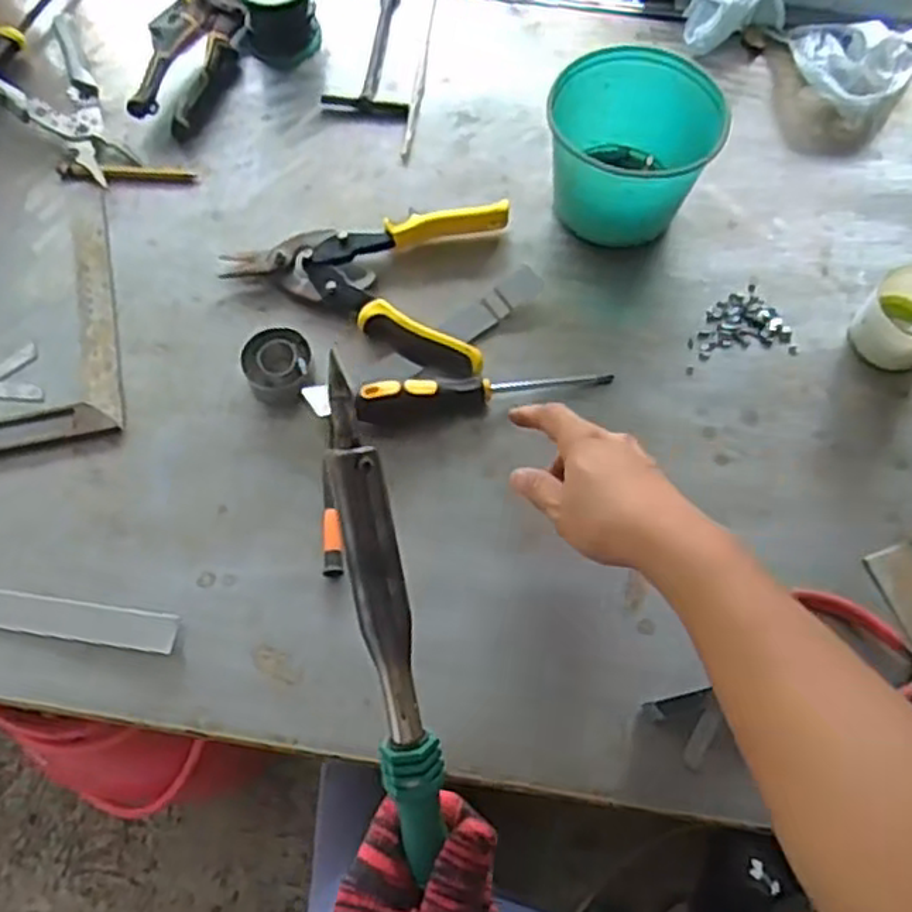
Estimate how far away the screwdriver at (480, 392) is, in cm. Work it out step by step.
Edges: (355, 398), (612, 382)
Real span across the line of sight ≈ 19.8 cm
Apparent span = √((612 - 355)² + (398 - 382)²) = 257 px
Focal length ≈ 860 px
Distance from the camera = focal length × real span / apparent span = 860 × 19.8 / 257 = 66.3 cm
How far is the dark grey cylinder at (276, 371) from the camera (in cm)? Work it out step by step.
Edges: (276, 327), (276, 406)
Real span across the line of sight ≈ 6.1 cm
Apparent span = 406 - 327 = 79 px
Distance from the camera = focal length × real span / apparent span = 860 × 6.1 / 79 = 66.4 cm
